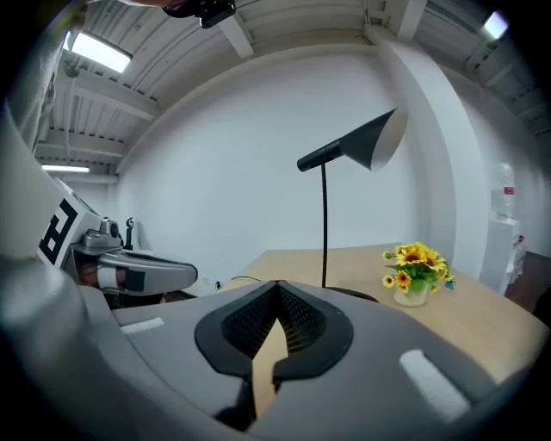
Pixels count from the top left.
In this image, the spot at x=374, y=260 is behind the lamp at x=357, y=142 by roughly 13.0 in.
Measured from the camera, the farther of the spot at x=326, y=116 and the spot at x=225, y=126 is the spot at x=225, y=126.
From the lens, the spot at x=213, y=156 is about 40.9 in away.
The distance between the lens and the spot at x=262, y=197 is 36.9 in.
Measured from the camera, the spot at x=238, y=130 is 37.7 in away.
The Euclidean distance from the spot at x=326, y=116 to the spot at x=238, y=130 measures 27.8 in.
The depth of the spot at x=179, y=213 is 48.1 in.
